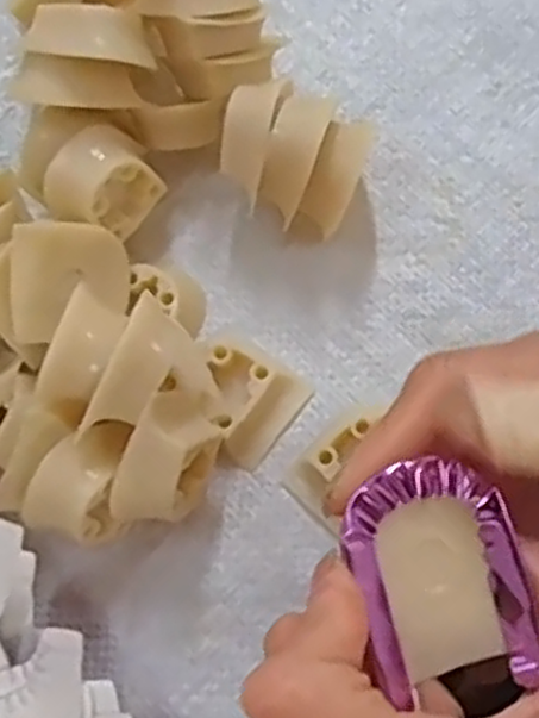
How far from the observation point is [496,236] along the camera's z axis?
0.326 metres

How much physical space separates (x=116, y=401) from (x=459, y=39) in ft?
0.684

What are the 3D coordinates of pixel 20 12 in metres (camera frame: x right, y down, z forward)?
(-0.091, -0.128, 0.320)

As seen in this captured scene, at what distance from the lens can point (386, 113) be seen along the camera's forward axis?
0.345 meters

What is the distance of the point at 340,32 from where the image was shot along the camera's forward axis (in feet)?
1.167

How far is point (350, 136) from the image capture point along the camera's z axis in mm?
304

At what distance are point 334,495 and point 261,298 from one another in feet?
0.454

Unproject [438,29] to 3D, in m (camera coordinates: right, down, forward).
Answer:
(0.071, -0.138, 0.351)

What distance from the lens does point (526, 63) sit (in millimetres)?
342

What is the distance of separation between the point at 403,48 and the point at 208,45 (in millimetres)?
89

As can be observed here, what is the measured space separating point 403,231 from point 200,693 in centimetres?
18.1

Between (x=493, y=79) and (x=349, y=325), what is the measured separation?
120mm

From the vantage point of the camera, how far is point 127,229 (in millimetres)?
322

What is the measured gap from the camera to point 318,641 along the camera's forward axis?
17.3cm

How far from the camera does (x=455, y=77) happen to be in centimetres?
34.5

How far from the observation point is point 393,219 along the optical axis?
13.11 inches

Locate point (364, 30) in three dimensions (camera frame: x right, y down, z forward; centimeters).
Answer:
(4.1, -13.8, 35.5)
